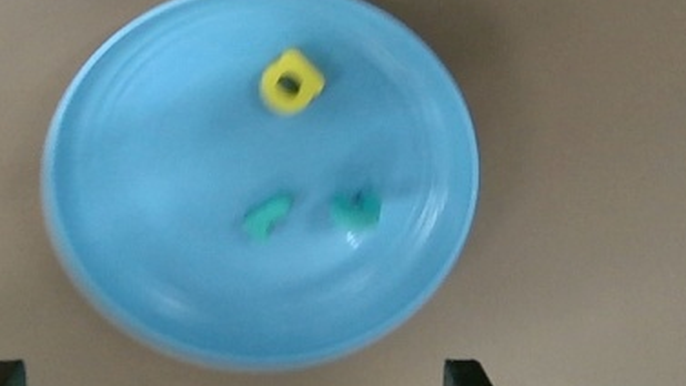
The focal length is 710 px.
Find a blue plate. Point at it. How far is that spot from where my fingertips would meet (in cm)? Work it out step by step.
Where the fingertips would meet: at (238, 374), depth ~ 16.4 cm
Blue plate: at (164, 144), depth ~ 33.2 cm
Ahead = object depth - fingertip depth = 33.2 - 16.4 = 16.8 cm
Right of the fingertips ~ -4.5 cm
Down from the fingertips ~ -4.5 cm
Total distance = sqrt(ahead**2 + right**2 + down**2) = sqrt(16.8**2 + (-4.5)**2 + (-4.5)**2) = 18.0 cm
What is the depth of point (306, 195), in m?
0.35
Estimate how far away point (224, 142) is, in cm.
33.4
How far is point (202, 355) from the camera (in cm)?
35.6
